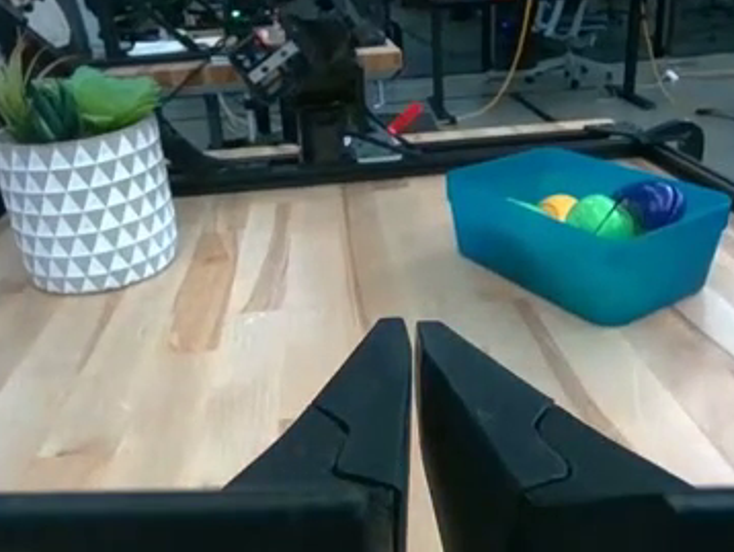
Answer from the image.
1. In this image, is the plant pot narrower than 5cm?
[A] No
[B] Yes
[A] No
2. Say the depth of the plant pot.
[A] 93.1cm
[B] 14.7cm
[C] 27.2cm
[D] 50.3cm
[D] 50.3cm
